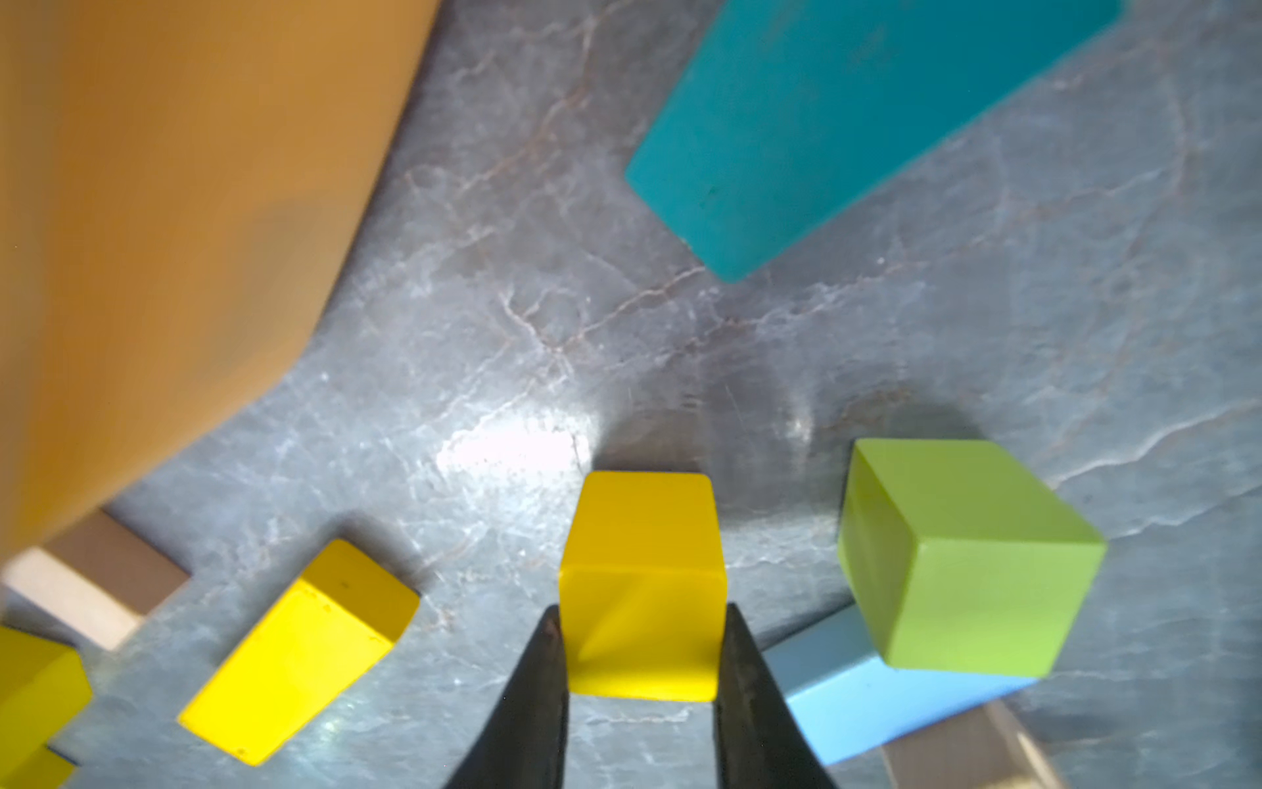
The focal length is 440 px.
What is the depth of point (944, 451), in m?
0.093
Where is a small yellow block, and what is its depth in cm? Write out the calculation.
Location: (335, 622)
Opposite edges: (258, 623), (338, 693)
Apparent size = √((338 - 258)² + (693 - 623)²) = 106 px
Real size ≈ 2.9 cm
Distance = focal length × real size / apparent size = 440 × 2.9 / 106 = 12.0 cm
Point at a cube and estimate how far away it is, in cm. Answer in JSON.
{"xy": [970, 557], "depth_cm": 7.2}
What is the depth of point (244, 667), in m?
0.126
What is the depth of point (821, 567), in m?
0.114
